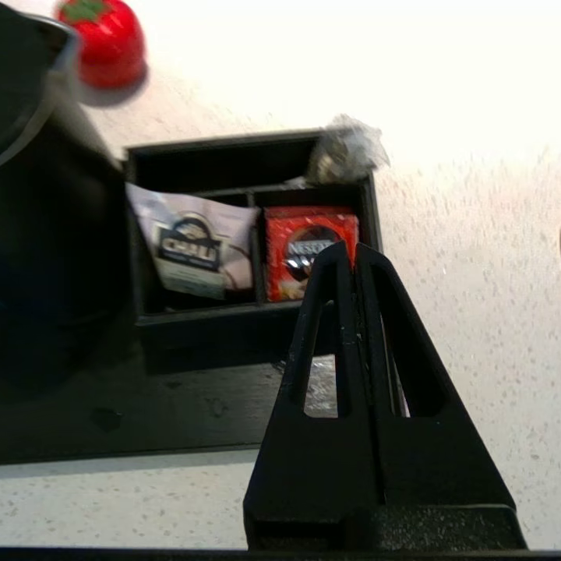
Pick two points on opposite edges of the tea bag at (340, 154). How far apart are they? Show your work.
Real span ≈ 4.2 cm
Endpoints: (317, 144), (375, 169)
Apparent span = √((375 − 317)² + (169 − 144)²) = 63 px
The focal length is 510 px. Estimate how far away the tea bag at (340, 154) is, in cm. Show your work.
Depth = focal length × real span / apparent span = 510 × 4.2 / 63 = 34.0 cm
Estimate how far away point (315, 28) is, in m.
0.486
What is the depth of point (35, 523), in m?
0.345
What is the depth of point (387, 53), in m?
0.478
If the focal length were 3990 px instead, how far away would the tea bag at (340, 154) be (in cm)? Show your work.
Depth = focal length × real span / apparent span = 3990 × 4.2 / 63 = 266.0 cm
